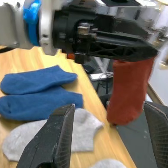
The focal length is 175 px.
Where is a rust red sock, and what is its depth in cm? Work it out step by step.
Pixel: (129, 91)
Edges: (113, 88), (146, 92)
Span in pixels = sqrt((146 - 113)^2 + (92 - 88)^2) = 33 px
Actual span ≈ 6.8 cm
Depth = focal length * actual span / span in pixels = 175 * 6.8 / 33 = 36.1 cm
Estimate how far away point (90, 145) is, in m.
0.342
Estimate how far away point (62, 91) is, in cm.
43.0
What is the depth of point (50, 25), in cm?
18.0
